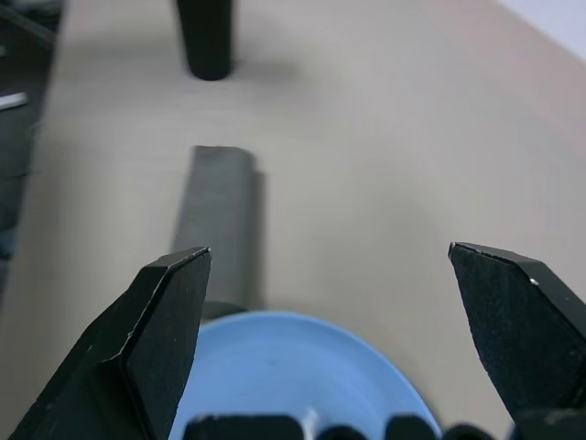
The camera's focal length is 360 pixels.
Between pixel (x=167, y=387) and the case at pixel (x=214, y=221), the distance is 0.203 m.
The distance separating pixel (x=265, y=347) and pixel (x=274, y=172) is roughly 0.162 m.
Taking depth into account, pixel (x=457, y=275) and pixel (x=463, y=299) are 0.007 m apart.
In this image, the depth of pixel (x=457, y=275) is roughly 0.099 m.
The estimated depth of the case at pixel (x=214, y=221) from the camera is 0.270 m.
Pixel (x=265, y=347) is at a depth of 0.223 m.
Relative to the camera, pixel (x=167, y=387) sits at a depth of 0.073 m.
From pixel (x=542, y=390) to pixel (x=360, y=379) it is 0.161 m.
